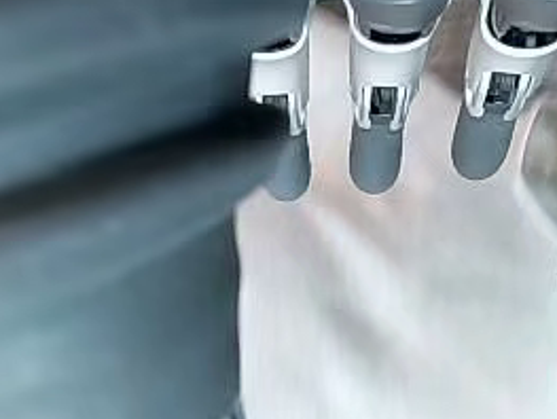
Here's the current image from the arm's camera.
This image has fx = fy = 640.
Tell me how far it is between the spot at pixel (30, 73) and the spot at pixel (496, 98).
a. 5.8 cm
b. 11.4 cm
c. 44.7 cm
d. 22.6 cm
b

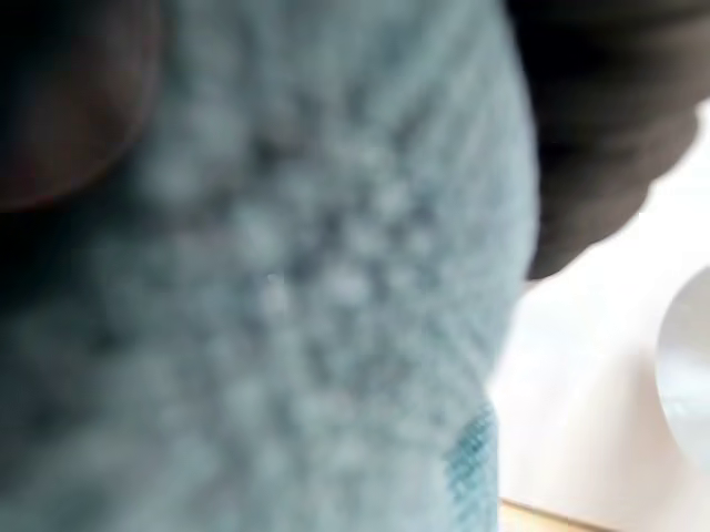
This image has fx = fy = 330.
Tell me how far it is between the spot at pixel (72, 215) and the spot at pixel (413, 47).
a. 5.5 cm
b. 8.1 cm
b

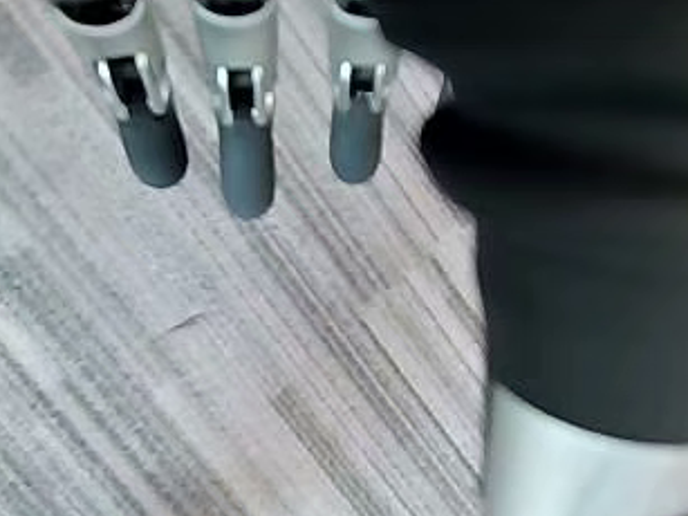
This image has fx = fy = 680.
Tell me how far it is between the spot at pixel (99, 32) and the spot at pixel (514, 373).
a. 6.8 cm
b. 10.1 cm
b

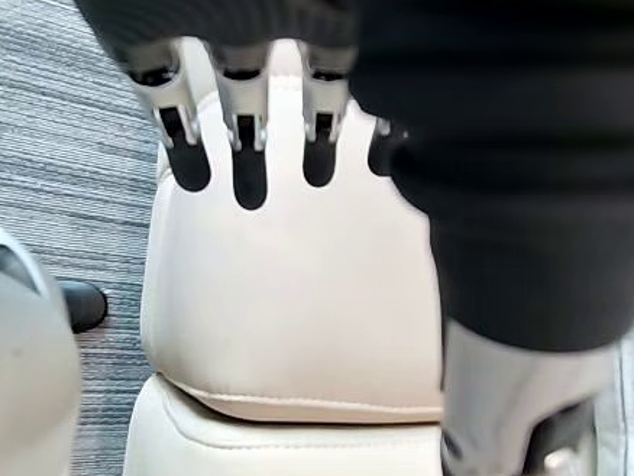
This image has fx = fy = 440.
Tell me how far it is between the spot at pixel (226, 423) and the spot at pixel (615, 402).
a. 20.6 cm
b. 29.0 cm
b

